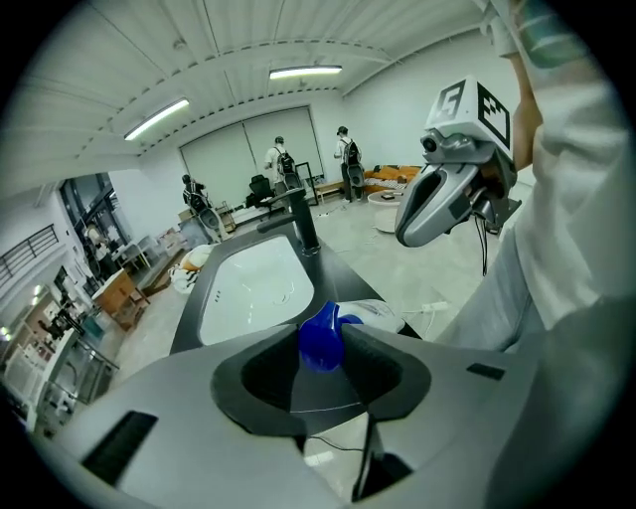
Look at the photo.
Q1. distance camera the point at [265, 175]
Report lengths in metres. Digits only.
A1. 3.77

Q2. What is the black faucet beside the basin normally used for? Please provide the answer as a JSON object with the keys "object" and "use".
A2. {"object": "faucet", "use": "dispensing water"}

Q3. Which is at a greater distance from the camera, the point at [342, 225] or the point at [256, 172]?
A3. point at [256, 172]

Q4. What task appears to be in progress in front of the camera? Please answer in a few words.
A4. Handling a blue object beside a sink.

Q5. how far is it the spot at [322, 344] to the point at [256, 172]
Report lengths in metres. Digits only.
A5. 4.56

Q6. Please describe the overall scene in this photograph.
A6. The photograph is a wide-angle view from a gripper inside a large white room with ceiling lights, with a blue object between the gripper's jaws and a white sink set in a dark counter just beyond it. A person in light clothing stands at the right near another grey handheld device that bears a black-and-white marker. Several other people, some wearing backpacks, are standing in the background among assorted furniture and items.

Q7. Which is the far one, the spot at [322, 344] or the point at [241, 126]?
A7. point at [241, 126]

